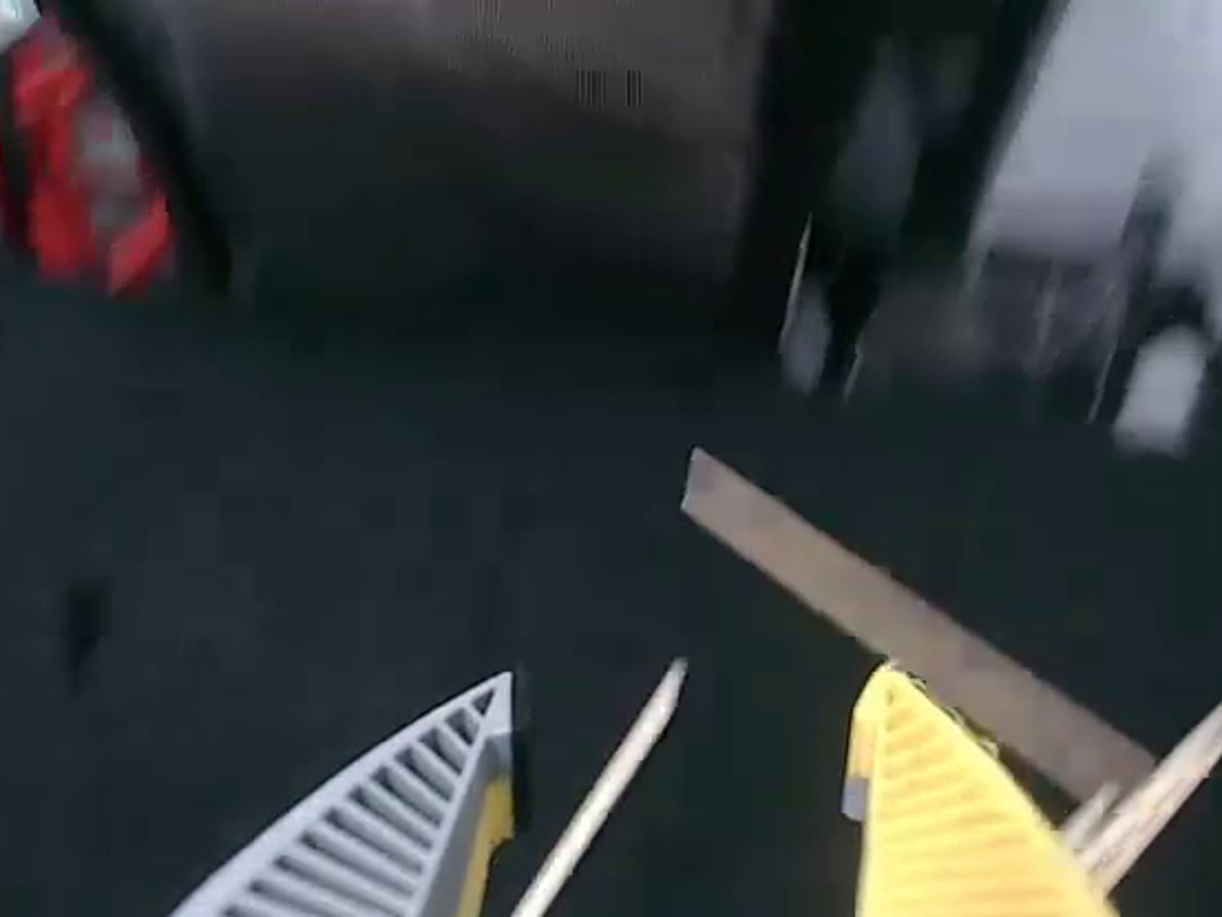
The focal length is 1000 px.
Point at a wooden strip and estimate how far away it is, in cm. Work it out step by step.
Pixel: (1072, 745)
Edges: (689, 488), (1128, 785)
Apparent size = sqrt((1128 - 689)**2 + (785 - 488)**2) = 530 px
True size ~ 17.6 cm
Depth = focal length * true size / apparent size = 1000 * 17.6 / 530 = 33.2 cm
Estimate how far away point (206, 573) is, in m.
0.363
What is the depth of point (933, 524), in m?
0.380
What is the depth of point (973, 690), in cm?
33.7
